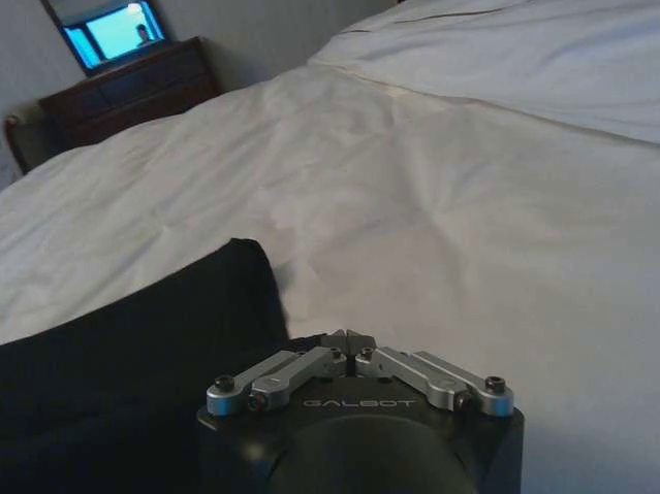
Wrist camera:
[request] What's the distance from my viewpoint to the spot at pixel column 184, row 63? A rough figure will do.
[reply] approximately 266 centimeters
[request] Give me the depth of the spot at pixel column 171, row 25. A rough figure will do.
[reply] approximately 296 centimeters
[request] Distance of the spot at pixel column 645, row 109 from camera < 60 centimeters?
[reply] yes
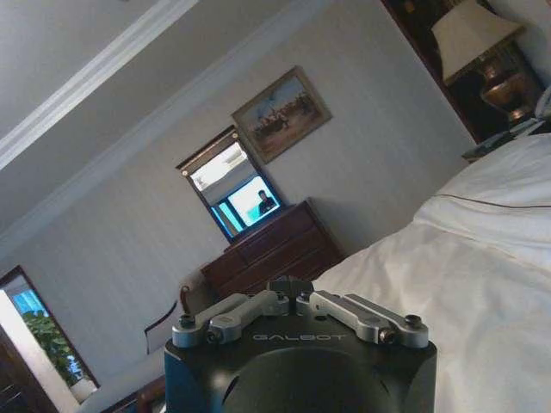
[request] What's the distance from my viewpoint to the spot at pixel column 70, row 15? A rough figure will do.
[reply] approximately 191 centimeters
[request] Give me the depth of the spot at pixel column 380, row 177. A rough figure will do.
[reply] approximately 315 centimeters
[request] Distance of the spot at pixel column 482, row 42 from camera < 300 centimeters?
[reply] yes
